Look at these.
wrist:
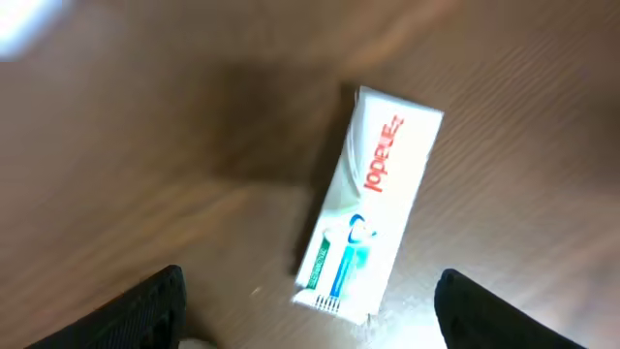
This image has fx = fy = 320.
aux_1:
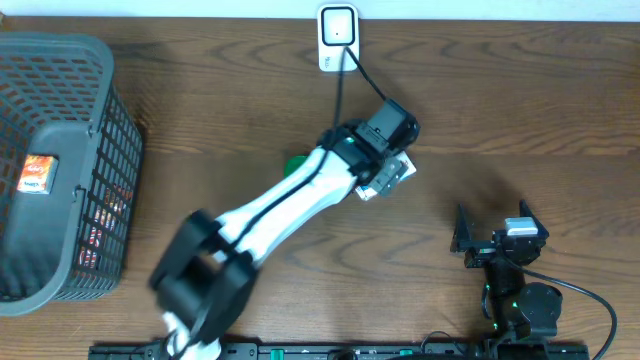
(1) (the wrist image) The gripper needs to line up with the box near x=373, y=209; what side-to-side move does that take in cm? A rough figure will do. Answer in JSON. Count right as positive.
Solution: {"right_cm": 3}
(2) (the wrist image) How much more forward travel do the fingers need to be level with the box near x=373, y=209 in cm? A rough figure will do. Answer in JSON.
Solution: {"value_cm": 7}
